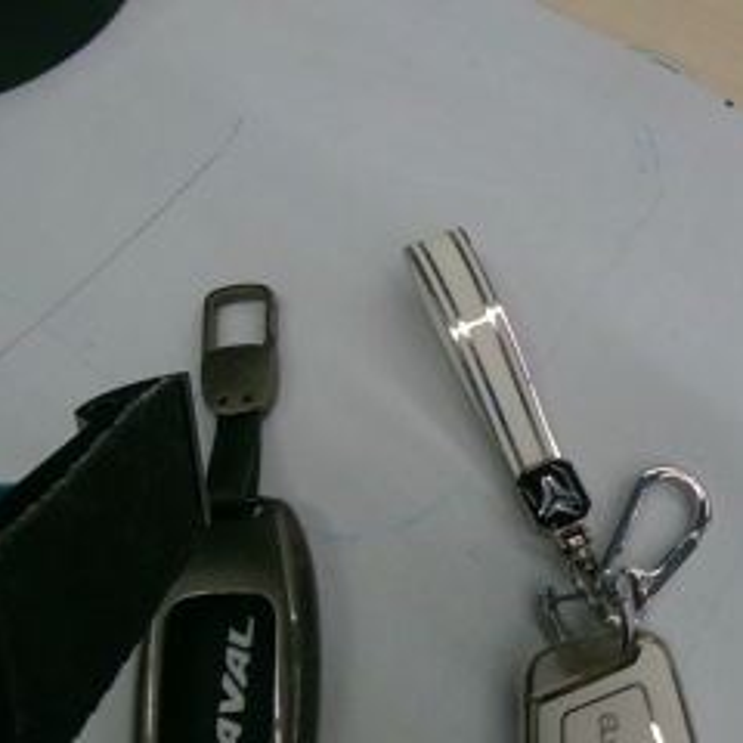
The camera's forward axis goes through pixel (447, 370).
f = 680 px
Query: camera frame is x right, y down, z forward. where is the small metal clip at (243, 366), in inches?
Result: (-2.2, 0.0, 7.3)
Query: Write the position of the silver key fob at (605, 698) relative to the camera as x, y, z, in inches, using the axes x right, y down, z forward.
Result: (1.4, 2.8, 5.8)
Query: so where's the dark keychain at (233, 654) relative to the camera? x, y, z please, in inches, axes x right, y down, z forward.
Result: (-1.9, 2.5, 5.9)
